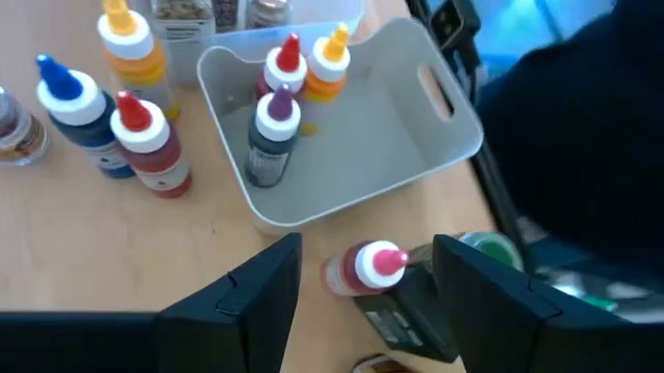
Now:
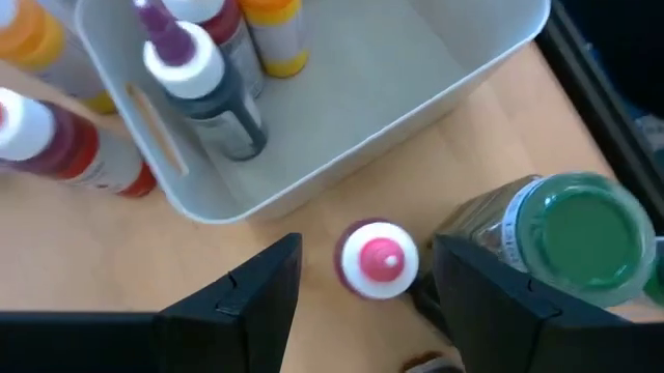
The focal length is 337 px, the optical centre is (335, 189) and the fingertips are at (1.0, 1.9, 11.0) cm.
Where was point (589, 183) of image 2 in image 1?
[496, 237]
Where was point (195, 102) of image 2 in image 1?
[271, 142]
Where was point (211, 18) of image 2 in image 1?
[296, 92]
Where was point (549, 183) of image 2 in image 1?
[477, 234]
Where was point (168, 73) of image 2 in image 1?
[269, 122]
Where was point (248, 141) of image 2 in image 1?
[279, 175]
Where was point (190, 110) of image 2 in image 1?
[264, 146]
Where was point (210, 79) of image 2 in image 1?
[290, 133]
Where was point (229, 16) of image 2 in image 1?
[300, 92]
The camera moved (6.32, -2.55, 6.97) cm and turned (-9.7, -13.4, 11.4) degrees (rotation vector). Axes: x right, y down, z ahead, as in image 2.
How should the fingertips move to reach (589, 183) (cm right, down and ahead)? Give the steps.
In image 1: (496, 237)
Lens distortion: small
Corrected for the turn = (496, 237) rotated by (9.7, 13.4, -11.4) degrees = (608, 136)
Disparity in y = 136 - 183 = -47 px
Pixels from centre = 136 - 189 = -53 px
Depth = (focal length · move down - pixels from centre · move ahead) / disparity = (337 · (-2.55) - (-53) · 6.97) / (-47) = (-859.35 - (-369.41)) / (-47) = -489.94 / (-47) = 10.4 cm
Right of the camera ≈ 8.0 cm
Down from the camera ≈ -0.2 cm
From the fingertips = (right, down, depth) - fingertips = (8.0, -0.2, 10.4) - (1.0, 1.9, 11.0) = (7.0, -2.1, -0.6) cm
Between the fingers? no
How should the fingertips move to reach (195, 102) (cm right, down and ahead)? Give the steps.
In image 1: (271, 142)
Lens distortion: small
Corrected for the turn = (271, 142) rotated by (9.7, 13.4, -11.4) degrees = (336, 90)
Disparity in x = 336 - 195 = 141 px
Pixels from centre = 336 - 335 = 1 px
Depth = (focal length · move right - pixels from centre · move ahead) / disparity = (337 · 6.32 - 1 · 6.97) / 141 = (2129.84 - 6.97) / 141 = 2122.87 / 141 = 15.1 cm
Right of the camera = (x - centre x) · depth / focal length = (195 - 335) · 15.1 / 337 = -6.3 cm
Down from the camera = (y - centre y) · depth / focal length = (102 - 189) · 15.1 / 337 = -3.9 cm
From the fingertips = (right, down, depth) - fingertips = (-6.3, -3.9, 15.1) - (1.0, 1.9, 11.0) = (-7.3, -5.8, 4.1) cm
Between the fingers? no
